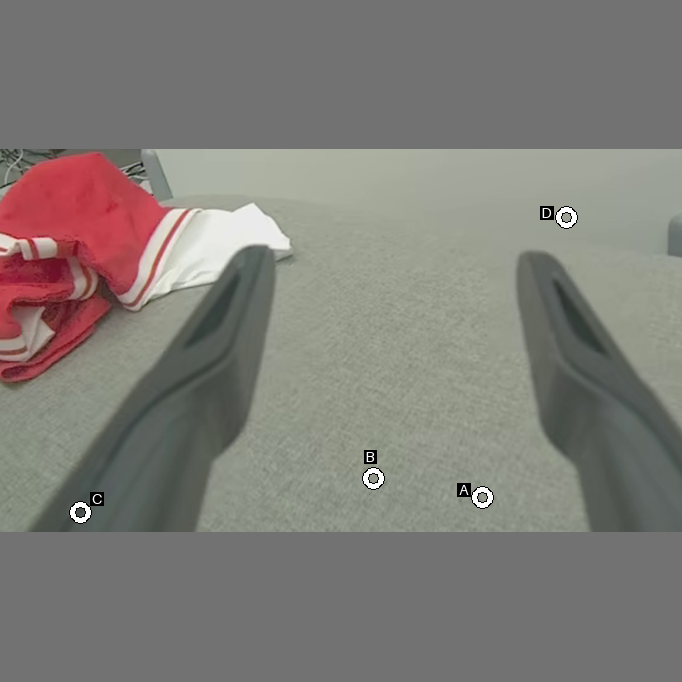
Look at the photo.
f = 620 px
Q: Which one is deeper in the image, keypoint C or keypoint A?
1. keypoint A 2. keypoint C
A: 1. keypoint A
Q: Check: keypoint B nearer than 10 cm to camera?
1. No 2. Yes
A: 1. No
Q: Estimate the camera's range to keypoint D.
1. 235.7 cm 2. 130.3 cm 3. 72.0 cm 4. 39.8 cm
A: 3. 72.0 cm
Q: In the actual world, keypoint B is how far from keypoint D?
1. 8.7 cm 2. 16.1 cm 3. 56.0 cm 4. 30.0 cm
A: 3. 56.0 cm
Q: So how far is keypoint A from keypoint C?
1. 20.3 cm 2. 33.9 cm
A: 1. 20.3 cm
